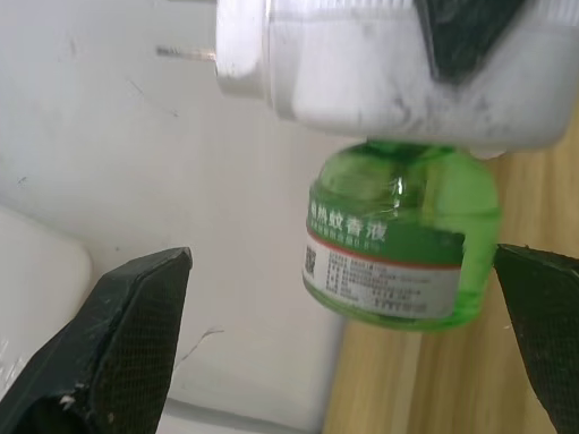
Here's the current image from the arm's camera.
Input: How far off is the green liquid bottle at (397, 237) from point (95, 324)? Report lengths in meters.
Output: 0.05 meters
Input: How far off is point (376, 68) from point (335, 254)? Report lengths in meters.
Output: 0.04 meters
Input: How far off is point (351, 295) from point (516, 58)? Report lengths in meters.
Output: 0.05 meters
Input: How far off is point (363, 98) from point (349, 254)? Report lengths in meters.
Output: 0.03 meters
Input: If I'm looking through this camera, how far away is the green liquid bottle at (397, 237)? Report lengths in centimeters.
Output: 8 centimeters
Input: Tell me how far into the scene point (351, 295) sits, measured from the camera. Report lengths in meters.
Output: 0.09 meters
